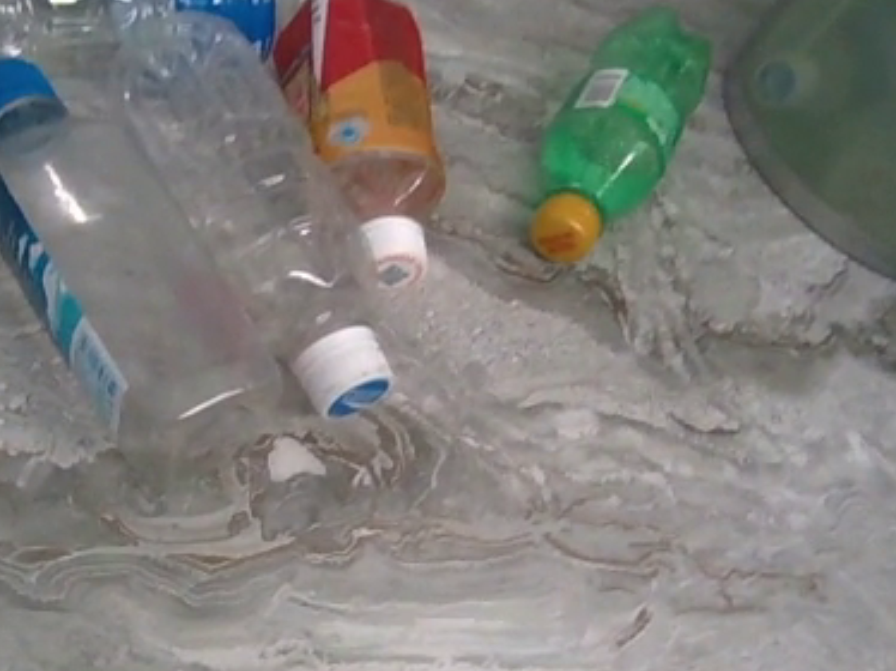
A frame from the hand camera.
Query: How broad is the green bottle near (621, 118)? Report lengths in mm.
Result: The physical width of the green bottle near (621, 118) comes out to 61 mm.
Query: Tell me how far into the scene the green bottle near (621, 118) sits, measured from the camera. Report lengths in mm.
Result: From the viewpoint of this photo, the green bottle near (621, 118) is 438 mm away.
